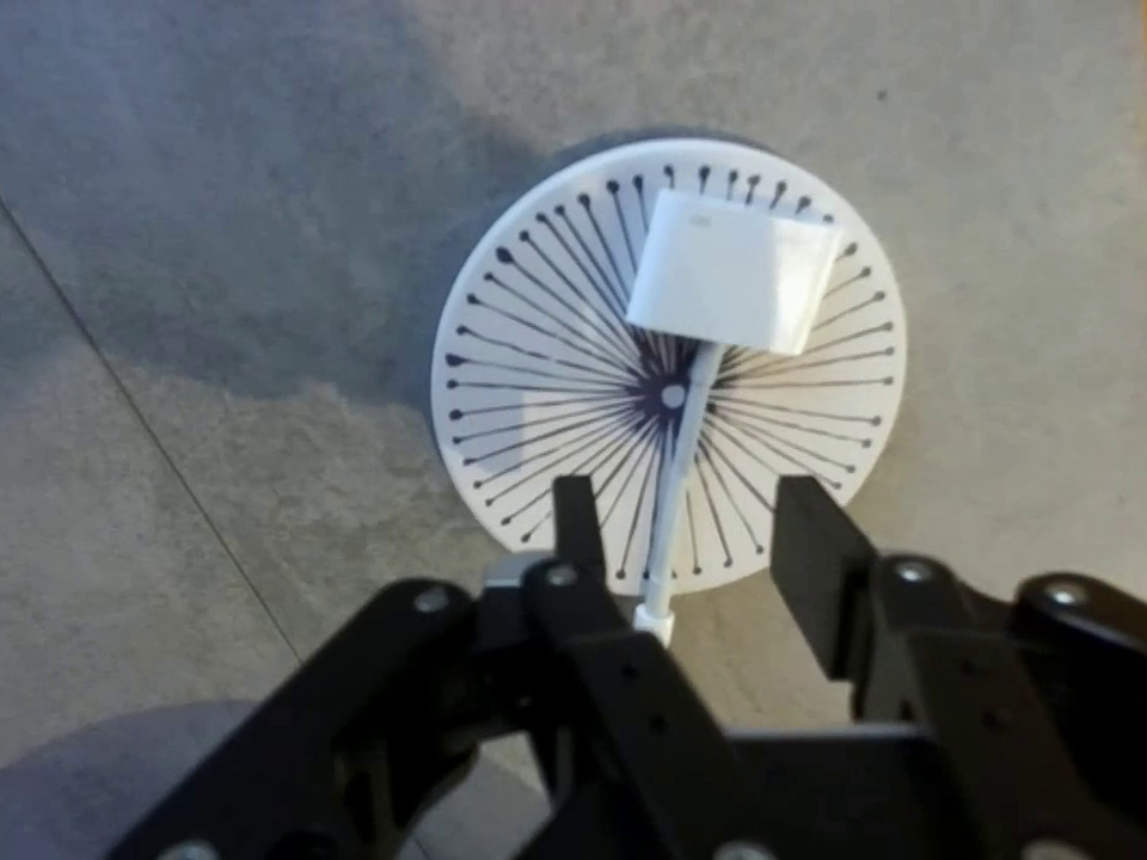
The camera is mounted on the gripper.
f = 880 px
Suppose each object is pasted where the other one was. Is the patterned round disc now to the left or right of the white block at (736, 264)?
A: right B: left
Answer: A
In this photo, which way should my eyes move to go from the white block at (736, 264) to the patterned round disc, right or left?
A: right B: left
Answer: B
